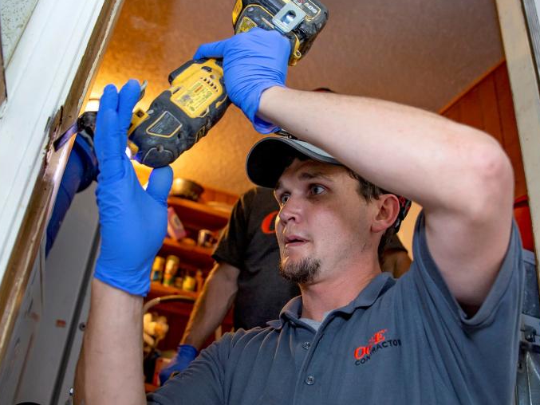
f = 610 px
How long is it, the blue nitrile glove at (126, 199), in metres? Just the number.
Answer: 0.201
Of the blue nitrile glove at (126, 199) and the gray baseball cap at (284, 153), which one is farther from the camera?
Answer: gray baseball cap
